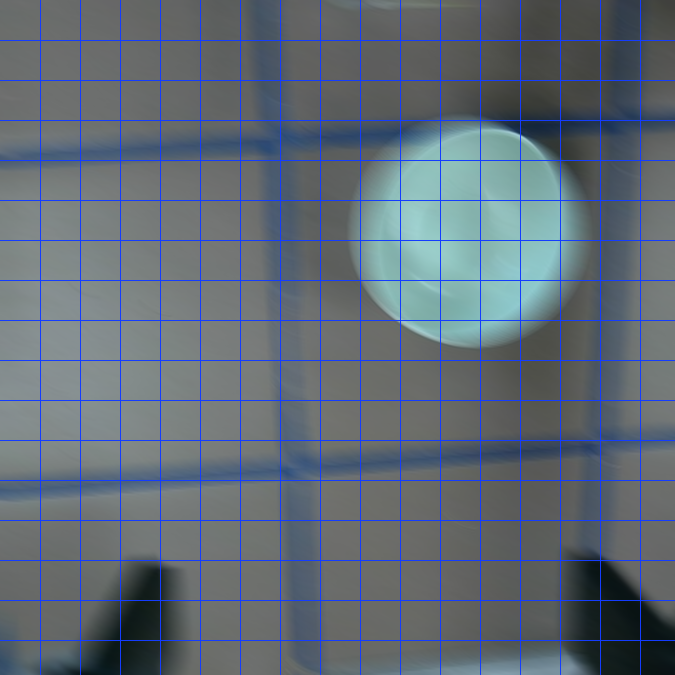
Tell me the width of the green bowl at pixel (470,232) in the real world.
0.133 m
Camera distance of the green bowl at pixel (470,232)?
0.456 m
